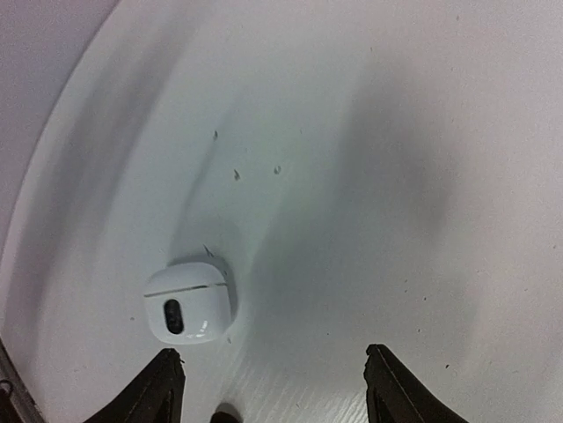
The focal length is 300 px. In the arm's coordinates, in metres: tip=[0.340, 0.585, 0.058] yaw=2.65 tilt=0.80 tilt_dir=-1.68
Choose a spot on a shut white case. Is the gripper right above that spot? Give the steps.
Shut white case: pixel (189, 302)
Where the gripper would land: (313, 340)
Error right in the image ≈ -0.060 m
Error up in the image ≈ 0.020 m
Image right, in the arm's axes = (cos(yaw), sin(yaw)) = (cos(2.65), sin(2.65)) = (-0.882, 0.472)
Image up, in the arm's axes = (-sin(yaw), cos(yaw)) = (-0.472, -0.882)
Move = error right × image right + error up × image up = -0.060 × (-0.882, 0.472) + 0.020 × (-0.472, -0.882) = (0.043, -0.046) m
Goal = tip + move = (0.340, 0.585) + (0.043, -0.046) = (0.383, 0.539) m
Length of the move = √(0.043² + (-0.046)²) = 0.063 m
Lined up (within 0.02 m)? 0.063 ≥ 0.02, so no
